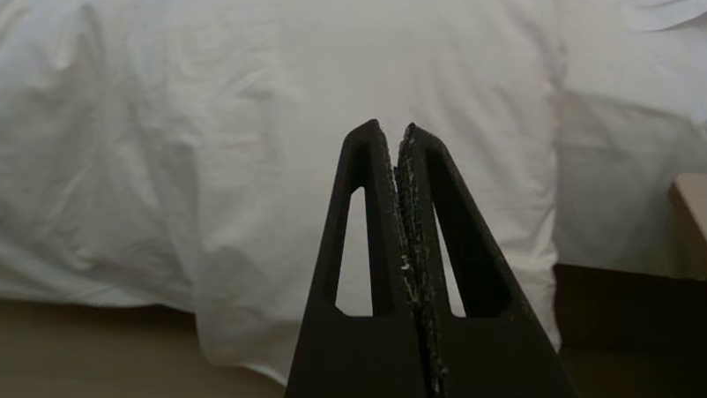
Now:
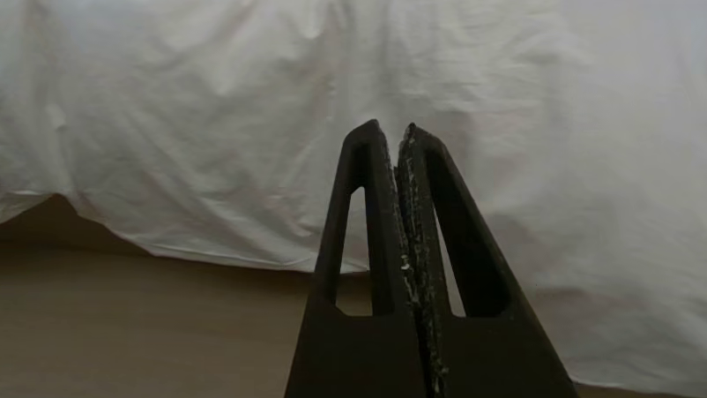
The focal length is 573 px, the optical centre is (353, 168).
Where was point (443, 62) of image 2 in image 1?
[173, 96]
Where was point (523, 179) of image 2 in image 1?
[245, 212]
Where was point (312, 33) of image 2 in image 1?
[62, 64]
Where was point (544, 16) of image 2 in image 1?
[263, 55]
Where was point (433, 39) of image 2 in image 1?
[164, 73]
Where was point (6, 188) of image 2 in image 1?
out of view
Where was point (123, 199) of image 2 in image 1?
out of view
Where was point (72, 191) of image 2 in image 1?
out of view
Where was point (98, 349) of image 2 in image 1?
out of view
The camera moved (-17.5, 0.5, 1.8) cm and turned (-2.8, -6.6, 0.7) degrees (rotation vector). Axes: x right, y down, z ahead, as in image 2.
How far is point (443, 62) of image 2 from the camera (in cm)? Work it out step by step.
In image 1: (173, 96)
Lens distortion: small
Corrected for the turn = (173, 96) rotated by (2.8, 6.6, -0.7) degrees = (241, 72)
Shift in x = 241 - 443 = -202 px
Pixels from centre = 241 - 353 = -112 px
Depth = (focal length · move right - pixels from centre · move ahead) / shift = (573 · (-17.5) - (-112) · 1.8) / (-202) = (-10027.5 - (-201.6)) / (-202) = -9825.9 / (-202) = 48.6 cm
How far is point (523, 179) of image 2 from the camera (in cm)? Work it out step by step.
In image 1: (245, 212)
Lens distortion: small
Corrected for the turn = (245, 212) rotated by (2.8, 6.6, -0.7) degrees = (313, 184)
Shift in x = 313 - 523 = -210 px
Pixels from centre = 313 - 353 = -40 px
Depth = (focal length · move right - pixels from centre · move ahead) / shift = (573 · (-17.5) - (-40) · 1.8) / (-210) = (-10027.5 - (-72)) / (-210) = -9955.5 / (-210) = 47.4 cm
